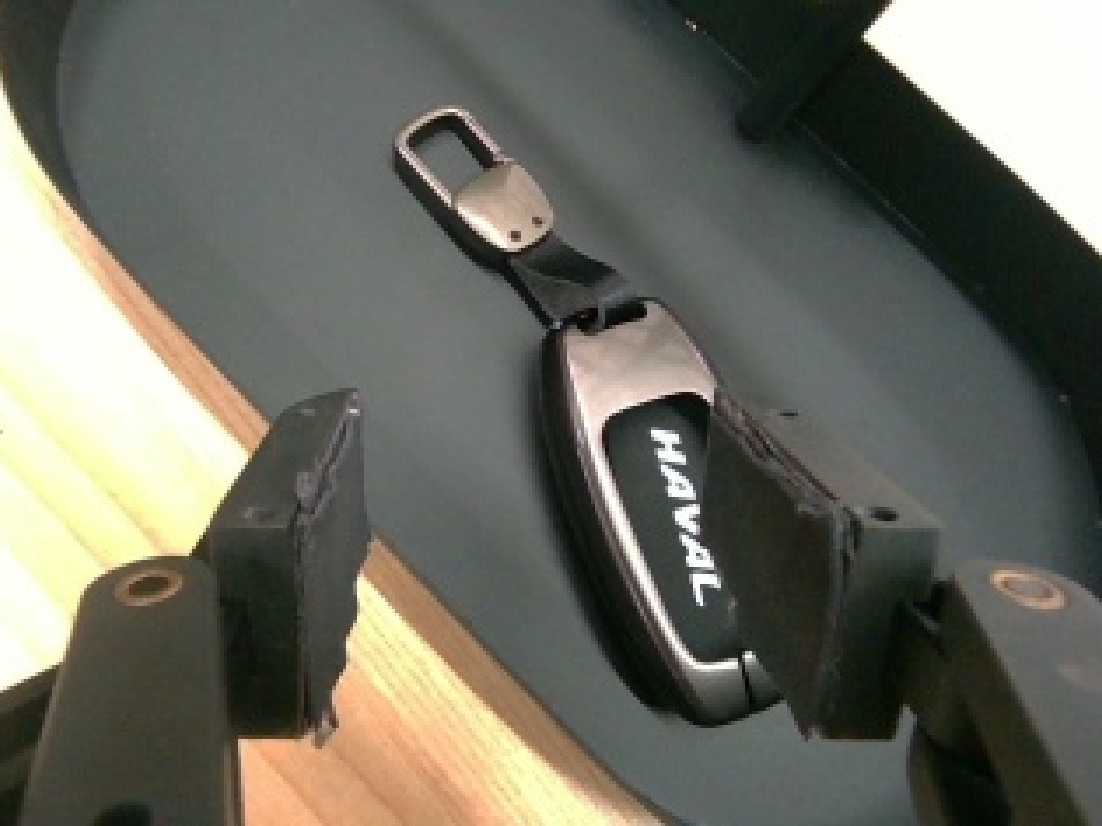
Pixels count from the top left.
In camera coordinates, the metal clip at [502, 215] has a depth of 18.2 cm.
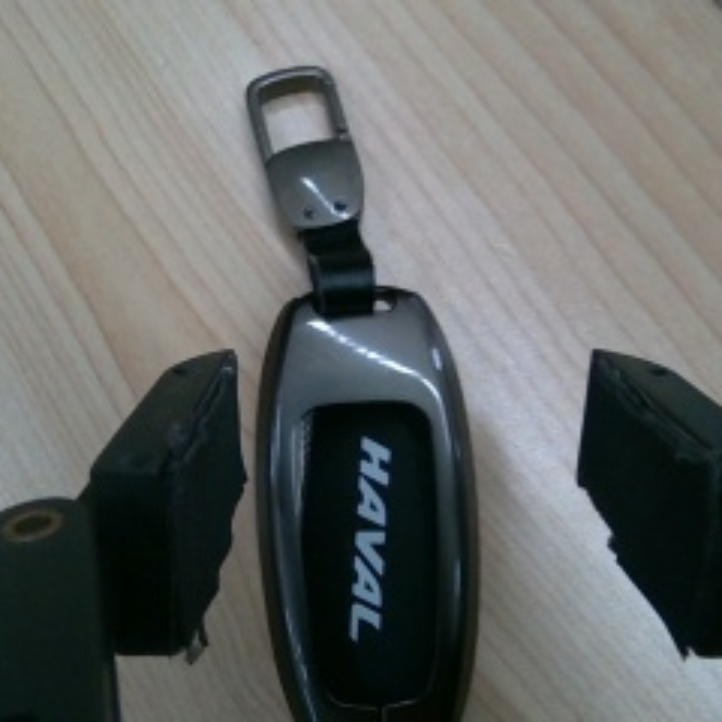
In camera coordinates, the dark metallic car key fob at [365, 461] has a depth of 12.3 cm.
